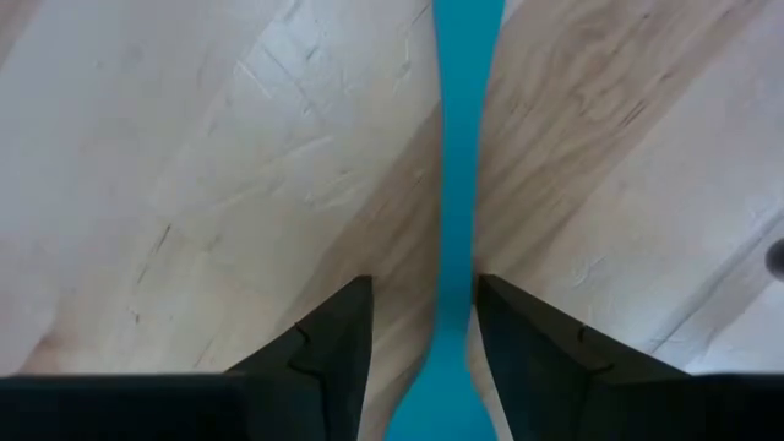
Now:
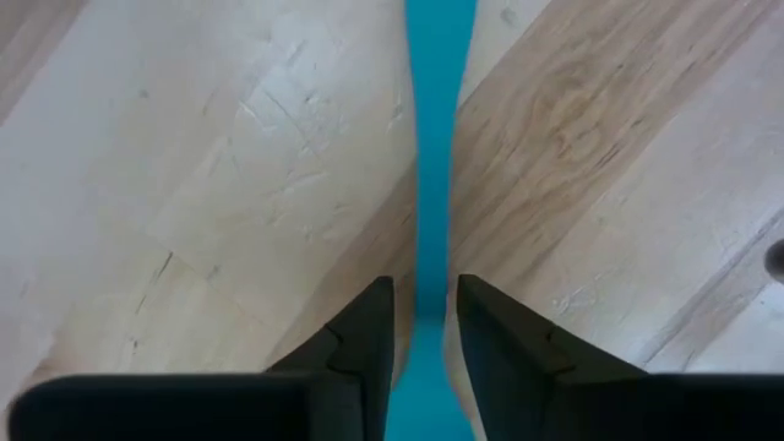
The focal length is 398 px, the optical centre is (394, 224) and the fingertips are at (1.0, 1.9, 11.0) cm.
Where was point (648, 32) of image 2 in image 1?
out of view
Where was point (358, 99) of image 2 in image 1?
[363, 56]
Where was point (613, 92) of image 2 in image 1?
[638, 44]
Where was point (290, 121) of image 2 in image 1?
[291, 81]
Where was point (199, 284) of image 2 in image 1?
[199, 257]
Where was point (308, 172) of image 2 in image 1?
[310, 136]
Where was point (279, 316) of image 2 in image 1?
[283, 291]
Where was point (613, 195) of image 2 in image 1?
[636, 157]
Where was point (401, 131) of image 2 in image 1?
[409, 89]
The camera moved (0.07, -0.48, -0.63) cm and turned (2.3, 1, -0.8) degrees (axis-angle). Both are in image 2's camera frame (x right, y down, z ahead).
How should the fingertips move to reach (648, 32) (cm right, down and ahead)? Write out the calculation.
Match in image 1: out of view, so can't triangulate
Depth ≈ 11.0 cm
Right of the camera = (x - centre x) * depth / focal length = (648 - 394) * 11.0 / 398 = 7.0 cm
Down from the camera = (y - centre y) * depth / focal length = (32 - 224) * 11.0 / 398 = -5.3 cm
From the fingertips = (right, down, depth) - fingertips = (7.0, -5.3, 11.0) - (1.0, 1.9, 11.0) = (6.0, -7.2, 0.0) cm
Is that point where the fingertips would close? no
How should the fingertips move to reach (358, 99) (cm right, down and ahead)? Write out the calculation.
Match in image 1: (363, 56)
Lens distortion: small
With the camera's turn undone = (363, 56) rotated by (-2.3, -1, 0.8) degrees = (359, 74)
Shift in y = 74 - 99 = -25 px
Pixels from centre = 74 - 224 = -150 px
Depth = (focal length * move down - pixels from centre * move ahead) / shift = (398 * (-0.48) - (-150) * (-0.63)) / (-25) = (-191.04 - 94.5) / (-25) = -285.54 / (-25) = 11.4 cm
Right of the camera = (x - centre x) * depth / focal length = (358 - 394) * 11.4 / 398 = -1.0 cm
Down from the camera = (y - centre y) * depth / focal length = (99 - 224) * 11.4 / 398 = -3.6 cm
From the fingertips = (right, down, depth) - fingertips = (-1.0, -3.6, 11.4) - (1.0, 1.9, 11.0) = (-2.0, -5.5, 0.4) cm
Is that point where the fingertips would close? no
